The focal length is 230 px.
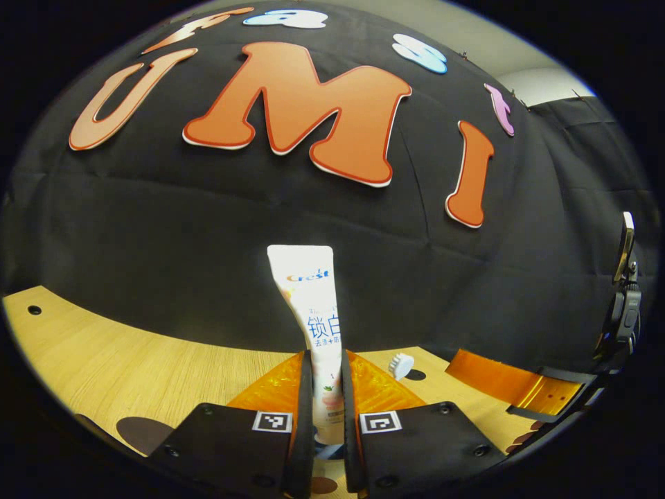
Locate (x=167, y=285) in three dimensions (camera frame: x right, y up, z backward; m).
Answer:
(-0.281, -0.068, -0.299)

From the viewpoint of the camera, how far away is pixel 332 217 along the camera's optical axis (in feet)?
1.215

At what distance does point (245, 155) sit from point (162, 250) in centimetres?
21.9

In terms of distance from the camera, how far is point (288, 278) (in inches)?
4.30

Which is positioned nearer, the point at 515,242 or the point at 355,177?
the point at 355,177

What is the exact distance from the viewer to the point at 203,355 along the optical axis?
1.103 feet

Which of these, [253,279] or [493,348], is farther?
[493,348]

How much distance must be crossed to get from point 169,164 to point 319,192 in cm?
25.6

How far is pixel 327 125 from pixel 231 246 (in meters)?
0.277

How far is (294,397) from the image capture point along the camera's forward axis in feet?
0.243

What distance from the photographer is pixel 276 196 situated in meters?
0.332

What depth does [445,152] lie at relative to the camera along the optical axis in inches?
16.30

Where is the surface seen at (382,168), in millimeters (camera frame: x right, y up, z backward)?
(89, 164, -367)

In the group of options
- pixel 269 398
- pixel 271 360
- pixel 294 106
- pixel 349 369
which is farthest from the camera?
pixel 271 360

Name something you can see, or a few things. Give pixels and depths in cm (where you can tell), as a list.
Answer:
- dark round coaster (142,433)
- white plastic toothpaste tube (313,326): 11.1 cm
- light wooden desktop (132,371)

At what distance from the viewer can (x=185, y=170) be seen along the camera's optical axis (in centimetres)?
26.6

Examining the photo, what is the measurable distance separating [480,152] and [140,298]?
2.866ft

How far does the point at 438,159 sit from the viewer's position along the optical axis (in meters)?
0.411
